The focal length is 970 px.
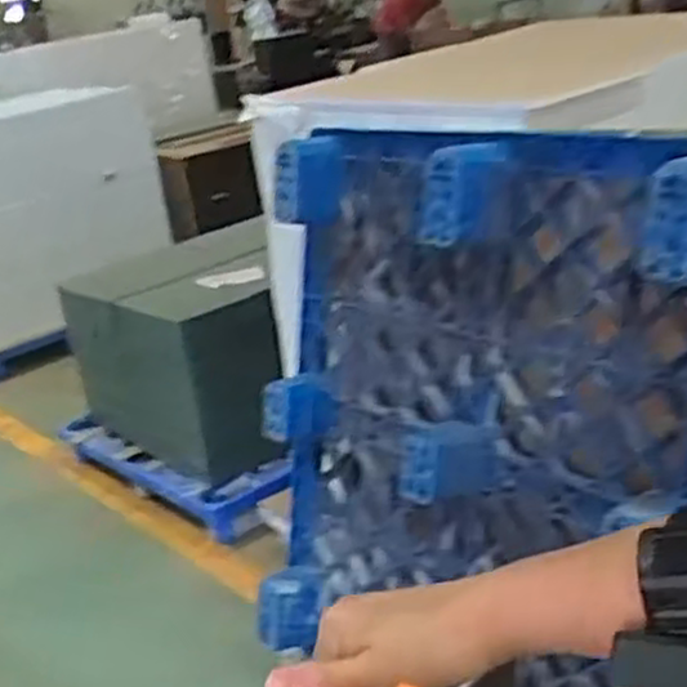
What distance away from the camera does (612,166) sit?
1519mm

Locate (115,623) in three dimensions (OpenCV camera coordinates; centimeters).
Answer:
(-54.9, 67.4, 227.9)

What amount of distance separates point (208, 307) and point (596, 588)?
7.181 feet

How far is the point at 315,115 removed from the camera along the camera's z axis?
6.555 feet

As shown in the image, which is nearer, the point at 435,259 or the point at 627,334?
the point at 627,334

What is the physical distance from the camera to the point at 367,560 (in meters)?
1.99

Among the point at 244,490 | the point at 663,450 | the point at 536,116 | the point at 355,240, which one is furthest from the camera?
the point at 244,490

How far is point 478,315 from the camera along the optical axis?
1730 millimetres

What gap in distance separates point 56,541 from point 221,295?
0.80m

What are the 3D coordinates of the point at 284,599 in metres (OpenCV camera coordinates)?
(-0.125, 0.543, 2.032)

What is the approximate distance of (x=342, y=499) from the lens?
2.04 m

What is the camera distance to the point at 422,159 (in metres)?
1.81

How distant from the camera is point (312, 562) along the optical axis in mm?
2114

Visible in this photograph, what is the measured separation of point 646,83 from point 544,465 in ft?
2.36

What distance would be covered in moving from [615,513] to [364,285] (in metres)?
0.72

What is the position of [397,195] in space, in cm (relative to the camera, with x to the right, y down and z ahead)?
(10.1, -27.9, 186.2)

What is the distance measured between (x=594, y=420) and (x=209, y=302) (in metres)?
1.28

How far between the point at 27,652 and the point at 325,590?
2.336 ft

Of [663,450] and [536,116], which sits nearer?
[663,450]

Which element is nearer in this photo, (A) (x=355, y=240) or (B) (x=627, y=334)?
(B) (x=627, y=334)

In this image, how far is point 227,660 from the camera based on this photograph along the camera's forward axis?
7.259 ft

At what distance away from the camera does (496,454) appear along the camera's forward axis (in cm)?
170.0

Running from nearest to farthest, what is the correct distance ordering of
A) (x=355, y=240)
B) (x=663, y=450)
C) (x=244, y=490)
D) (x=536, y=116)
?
1. (x=663, y=450)
2. (x=536, y=116)
3. (x=355, y=240)
4. (x=244, y=490)
